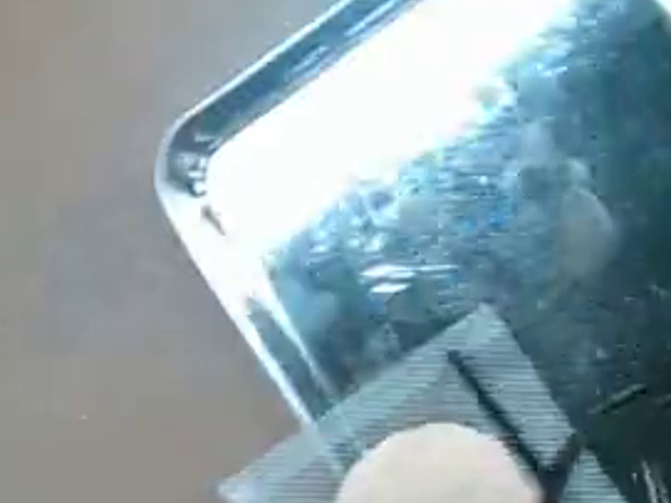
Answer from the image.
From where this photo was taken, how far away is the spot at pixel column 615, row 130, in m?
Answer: roughly 0.355 meters
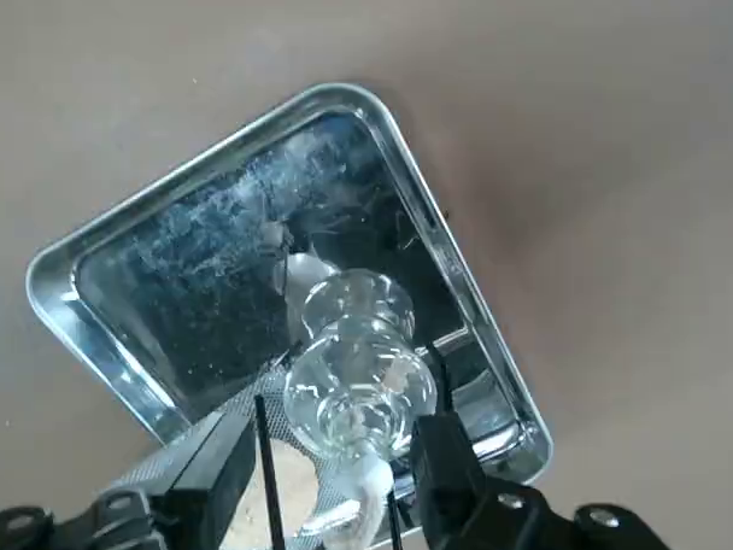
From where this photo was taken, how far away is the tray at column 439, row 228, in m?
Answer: roughly 0.228 meters
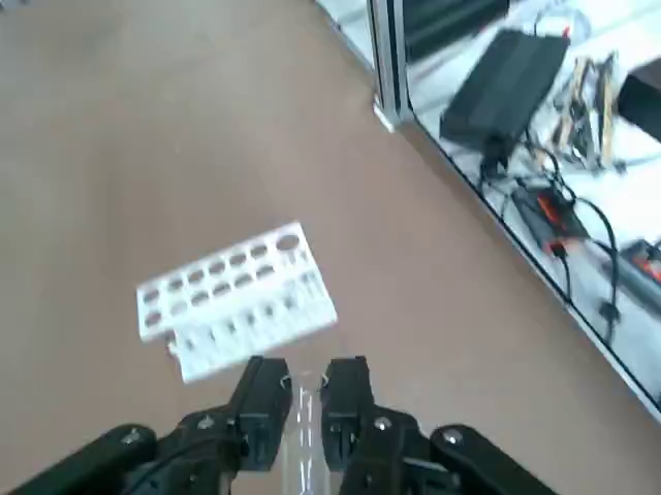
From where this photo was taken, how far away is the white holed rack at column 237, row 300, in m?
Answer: roughly 0.466 meters
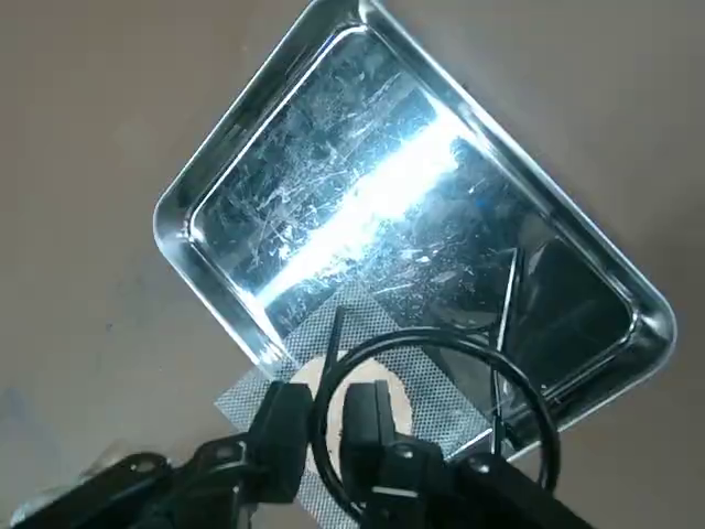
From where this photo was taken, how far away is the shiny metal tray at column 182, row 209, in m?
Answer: roughly 0.291 meters
